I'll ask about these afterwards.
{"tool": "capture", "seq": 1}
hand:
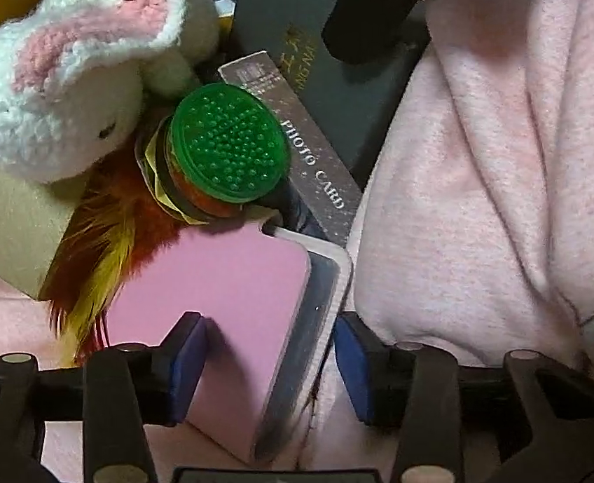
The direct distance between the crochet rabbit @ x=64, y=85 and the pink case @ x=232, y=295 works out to 79 millimeters.
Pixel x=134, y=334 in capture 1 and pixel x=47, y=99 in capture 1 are 92 millimeters apart.
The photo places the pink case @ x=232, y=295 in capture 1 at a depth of 160 millimeters.
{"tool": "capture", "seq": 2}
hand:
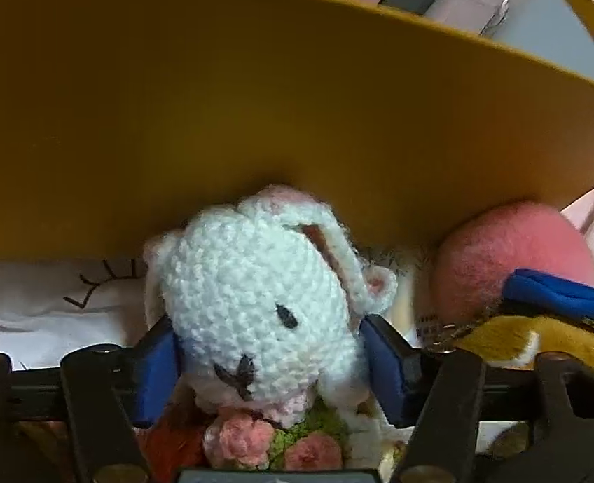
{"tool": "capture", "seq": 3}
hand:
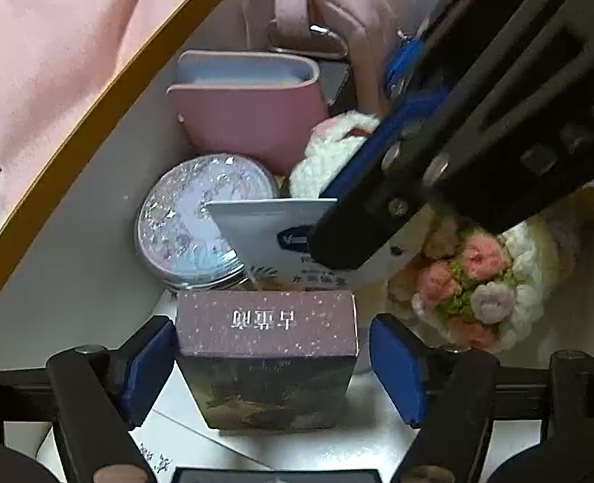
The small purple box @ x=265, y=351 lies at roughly 140 millimeters from the camera.
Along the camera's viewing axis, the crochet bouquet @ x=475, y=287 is 189 millimeters out.
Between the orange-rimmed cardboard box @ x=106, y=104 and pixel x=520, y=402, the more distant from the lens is the orange-rimmed cardboard box @ x=106, y=104.
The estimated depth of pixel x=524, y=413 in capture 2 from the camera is 91 millimeters.
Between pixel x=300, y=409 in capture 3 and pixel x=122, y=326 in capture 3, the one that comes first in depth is pixel x=300, y=409 in capture 3.
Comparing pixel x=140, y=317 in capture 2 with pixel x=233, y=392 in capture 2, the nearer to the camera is pixel x=233, y=392 in capture 2.
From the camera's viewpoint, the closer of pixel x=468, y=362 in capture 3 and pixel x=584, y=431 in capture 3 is pixel x=584, y=431 in capture 3.
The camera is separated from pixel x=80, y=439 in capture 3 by 72 millimeters.
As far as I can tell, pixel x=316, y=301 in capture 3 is 147 millimeters from the camera.
